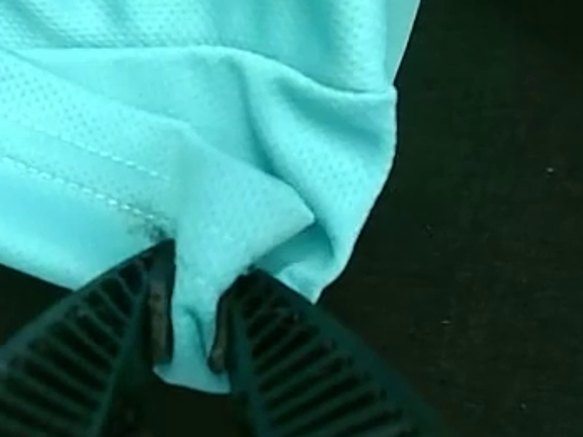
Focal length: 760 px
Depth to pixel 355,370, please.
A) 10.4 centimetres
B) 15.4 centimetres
A

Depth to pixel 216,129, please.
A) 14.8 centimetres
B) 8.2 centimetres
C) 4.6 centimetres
A

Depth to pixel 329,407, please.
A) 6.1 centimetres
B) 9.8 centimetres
B

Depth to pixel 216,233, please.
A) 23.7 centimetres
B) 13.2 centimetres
B

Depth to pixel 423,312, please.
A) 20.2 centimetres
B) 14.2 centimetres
A

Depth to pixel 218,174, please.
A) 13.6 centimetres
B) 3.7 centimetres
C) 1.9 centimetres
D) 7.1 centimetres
A

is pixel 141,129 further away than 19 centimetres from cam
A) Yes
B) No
B

